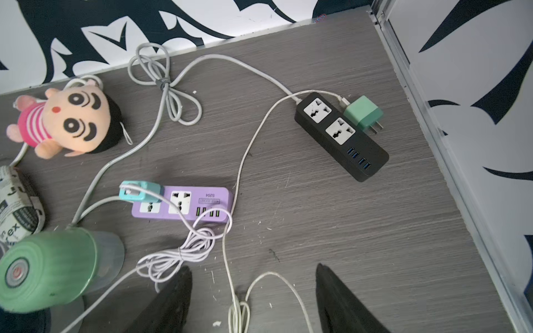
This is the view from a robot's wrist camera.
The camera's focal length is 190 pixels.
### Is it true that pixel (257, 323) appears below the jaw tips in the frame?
Yes.

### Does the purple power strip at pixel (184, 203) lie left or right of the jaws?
To grasp the purple power strip at pixel (184, 203), the jaws have to slide left.

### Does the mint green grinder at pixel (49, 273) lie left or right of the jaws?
To grasp the mint green grinder at pixel (49, 273), the jaws have to slide left.

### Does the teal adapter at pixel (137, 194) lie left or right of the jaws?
To grasp the teal adapter at pixel (137, 194), the jaws have to slide left.

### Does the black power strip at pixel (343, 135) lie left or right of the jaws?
To grasp the black power strip at pixel (343, 135), the jaws have to slide right.

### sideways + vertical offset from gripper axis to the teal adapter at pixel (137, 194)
To line the gripper up with the teal adapter at pixel (137, 194) in its own frame, it should move 16.7 centimetres left and 5.9 centimetres down.

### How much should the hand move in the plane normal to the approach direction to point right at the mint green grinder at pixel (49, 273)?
In gripper coordinates, pointing the fingers straight at the mint green grinder at pixel (49, 273) calls for a shift of 22.7 centimetres left and 9.9 centimetres down.

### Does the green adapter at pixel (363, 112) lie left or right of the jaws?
To grasp the green adapter at pixel (363, 112), the jaws have to slide right.

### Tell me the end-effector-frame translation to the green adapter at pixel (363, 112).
Using the gripper's own axes, the move from the fingertips to the green adapter at pixel (363, 112) is 17.6 centimetres right, 2.6 centimetres up and 25.6 centimetres forward.

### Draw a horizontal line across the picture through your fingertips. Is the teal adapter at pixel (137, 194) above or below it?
The teal adapter at pixel (137, 194) appears above the fingertips in the picture.

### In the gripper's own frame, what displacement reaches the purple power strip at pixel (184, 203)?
The TCP reaches the purple power strip at pixel (184, 203) after a tool-frame translation of 11.5 centimetres left, 8.9 centimetres down and 17.6 centimetres forward.

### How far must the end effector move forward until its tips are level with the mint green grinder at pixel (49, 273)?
To be level with the mint green grinder at pixel (49, 273), the gripper must still advance 6.9 centimetres.

